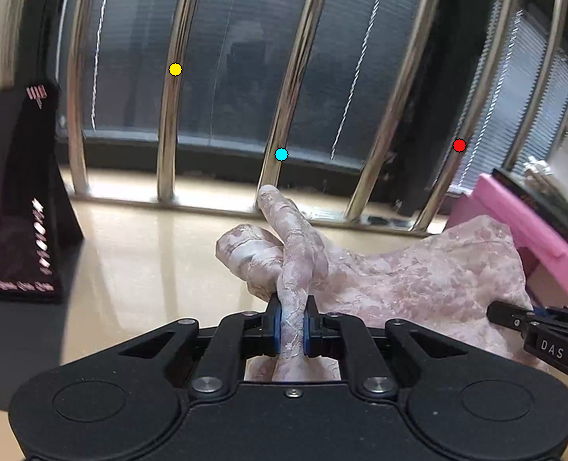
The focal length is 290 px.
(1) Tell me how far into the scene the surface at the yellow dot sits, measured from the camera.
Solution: 276 mm
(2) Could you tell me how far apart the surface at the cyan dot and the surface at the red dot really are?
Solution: 279 mm
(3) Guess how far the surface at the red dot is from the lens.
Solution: 380 mm
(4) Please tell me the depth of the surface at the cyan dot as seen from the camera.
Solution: 355 mm
